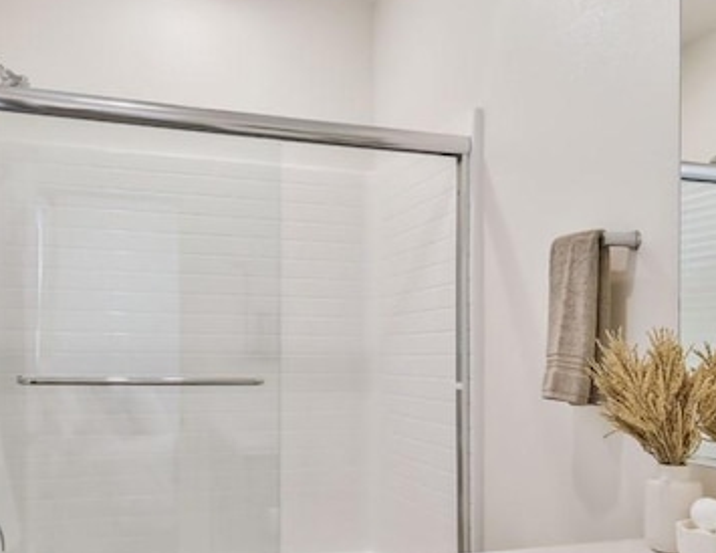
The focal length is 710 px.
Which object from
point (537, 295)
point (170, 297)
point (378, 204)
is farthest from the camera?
point (378, 204)

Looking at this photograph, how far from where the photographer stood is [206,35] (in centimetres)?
296

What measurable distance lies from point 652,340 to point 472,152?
1053 mm

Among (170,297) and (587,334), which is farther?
(170,297)

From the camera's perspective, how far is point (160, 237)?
2.35 m

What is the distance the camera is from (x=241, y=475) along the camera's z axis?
93.8 inches

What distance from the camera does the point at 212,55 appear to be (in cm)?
297

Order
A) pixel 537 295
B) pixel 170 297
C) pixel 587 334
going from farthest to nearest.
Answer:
pixel 170 297 > pixel 537 295 > pixel 587 334

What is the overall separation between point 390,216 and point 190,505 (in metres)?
1.30

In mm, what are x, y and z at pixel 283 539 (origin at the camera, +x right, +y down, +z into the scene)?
(-286, 1009, 2616)

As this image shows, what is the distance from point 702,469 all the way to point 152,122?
64.4 inches

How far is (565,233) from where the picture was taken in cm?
184

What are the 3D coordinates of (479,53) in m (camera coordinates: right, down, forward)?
(0.38, -0.70, 2.30)

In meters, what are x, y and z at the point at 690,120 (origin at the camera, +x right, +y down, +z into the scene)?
(0.66, -0.31, 1.45)

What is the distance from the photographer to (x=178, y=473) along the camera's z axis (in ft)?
7.62

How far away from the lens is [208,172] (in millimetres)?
2421

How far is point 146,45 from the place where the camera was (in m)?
2.88

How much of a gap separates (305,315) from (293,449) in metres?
0.51

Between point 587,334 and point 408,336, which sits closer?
point 587,334

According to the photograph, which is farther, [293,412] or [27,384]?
[293,412]

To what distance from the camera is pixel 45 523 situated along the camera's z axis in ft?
6.93

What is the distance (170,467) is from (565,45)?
5.74 ft

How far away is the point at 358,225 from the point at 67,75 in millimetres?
1249
